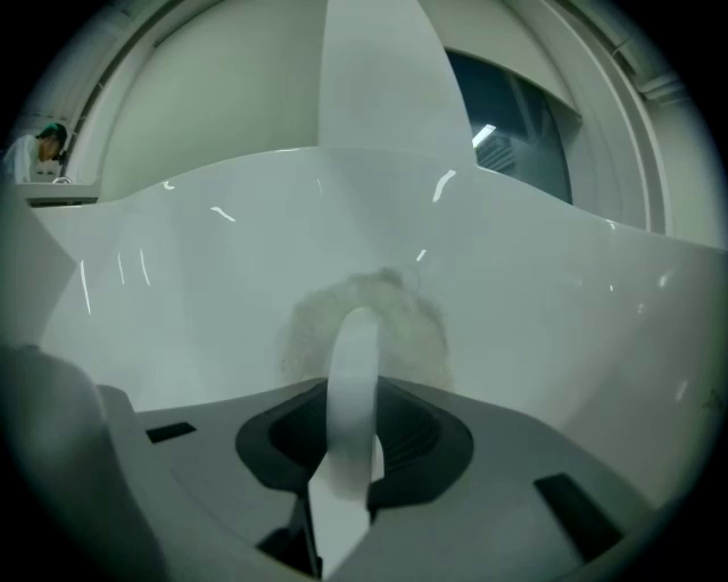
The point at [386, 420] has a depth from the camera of 8.2cm.
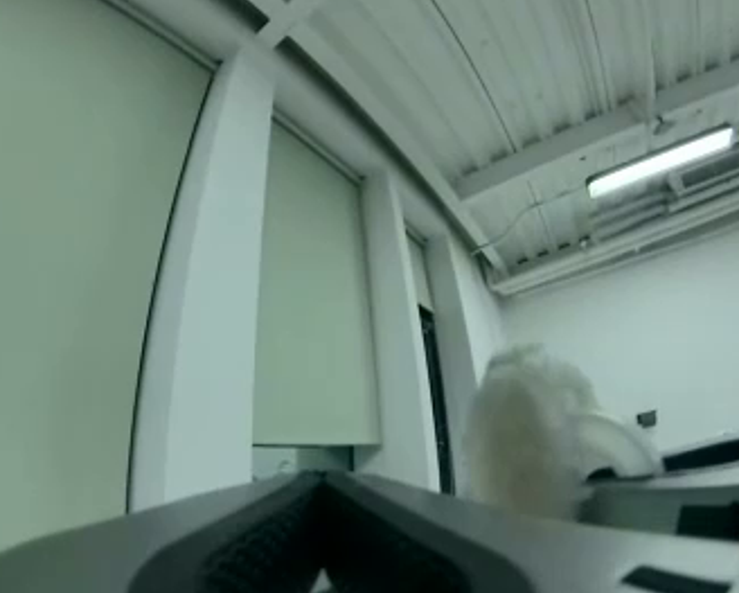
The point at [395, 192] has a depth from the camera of 178.0cm.
